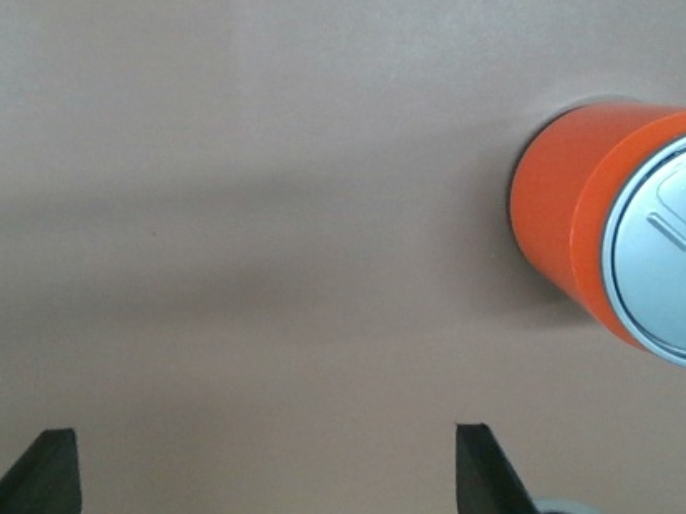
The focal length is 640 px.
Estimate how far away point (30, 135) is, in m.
0.624
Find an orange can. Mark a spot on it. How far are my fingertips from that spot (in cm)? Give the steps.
Where the fingertips would meet: at (268, 435), depth: about 16.4 cm
Orange can: at (683, 223), depth: about 40.7 cm
Forward = object depth - fingertip depth = 40.7 - 16.4 = 24.3 cm
Right of the fingertips: about 24.9 cm
Down from the fingertips: about -4.6 cm
Total distance = sqrt(forward^2 + right^2 + down^2) = sqrt(24.3^2 + 24.9^2 + (-4.6)^2) = 35.1 cm
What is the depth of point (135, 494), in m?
0.688
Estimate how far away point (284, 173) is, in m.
0.618
